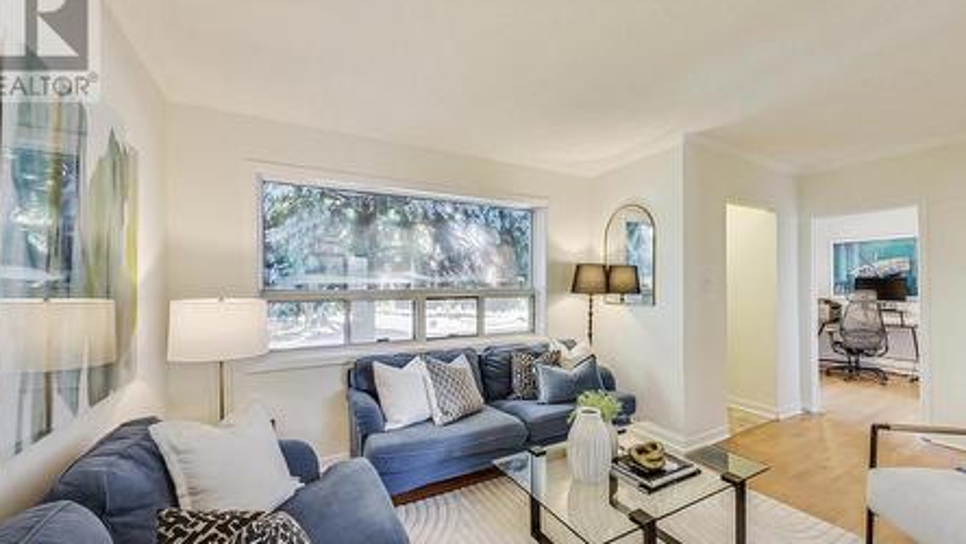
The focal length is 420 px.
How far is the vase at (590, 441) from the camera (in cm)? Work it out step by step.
Edges: (597, 408), (579, 482)
Physical span ≈ 35.0 cm
Span in pixels = √((597 − 579)² + (482 − 408)²) = 76 px
Distance = focal length × physical span / span in pixels = 420 × 35.0 / 76 = 193.4 cm
